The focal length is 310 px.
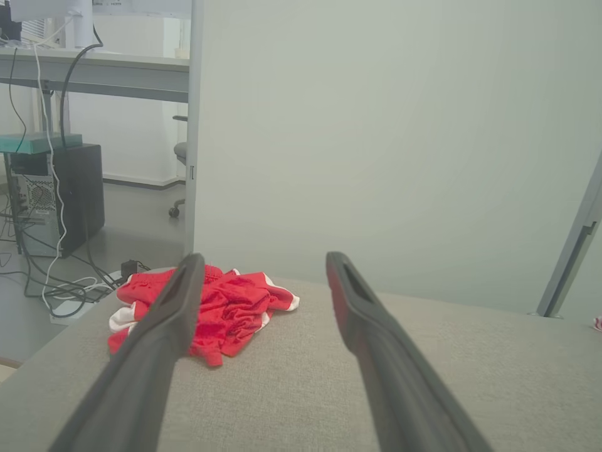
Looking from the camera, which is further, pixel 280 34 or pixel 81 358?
pixel 280 34

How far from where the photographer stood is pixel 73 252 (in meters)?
1.359

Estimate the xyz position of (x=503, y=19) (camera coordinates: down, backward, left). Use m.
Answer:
(-0.442, -0.698, -0.433)

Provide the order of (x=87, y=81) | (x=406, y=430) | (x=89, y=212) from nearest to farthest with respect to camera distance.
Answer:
(x=406, y=430)
(x=87, y=81)
(x=89, y=212)

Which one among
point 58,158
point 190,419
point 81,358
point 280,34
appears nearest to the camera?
point 190,419

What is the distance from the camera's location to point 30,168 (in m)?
1.133

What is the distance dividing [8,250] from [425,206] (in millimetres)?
1767

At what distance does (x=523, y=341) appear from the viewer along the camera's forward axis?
17.49 inches

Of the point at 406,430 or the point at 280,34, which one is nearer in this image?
the point at 406,430

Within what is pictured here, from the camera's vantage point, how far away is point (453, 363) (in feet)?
1.205

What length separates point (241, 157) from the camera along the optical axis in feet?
2.619

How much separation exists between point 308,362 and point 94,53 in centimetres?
93.3

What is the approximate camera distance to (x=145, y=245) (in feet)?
5.273

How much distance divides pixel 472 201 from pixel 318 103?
1.477 feet

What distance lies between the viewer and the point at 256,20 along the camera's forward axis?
0.714 meters

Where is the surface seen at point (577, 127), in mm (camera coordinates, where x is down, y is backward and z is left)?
(-226, -747, -630)

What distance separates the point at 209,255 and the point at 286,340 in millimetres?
568

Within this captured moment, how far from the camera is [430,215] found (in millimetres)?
817

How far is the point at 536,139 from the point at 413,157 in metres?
0.277

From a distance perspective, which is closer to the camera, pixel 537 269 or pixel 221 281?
pixel 221 281

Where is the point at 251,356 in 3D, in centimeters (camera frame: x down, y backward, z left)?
(14.4, -33.0, 5.5)

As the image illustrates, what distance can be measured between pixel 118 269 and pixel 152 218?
0.841 m

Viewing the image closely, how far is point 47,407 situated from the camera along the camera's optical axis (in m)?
0.239
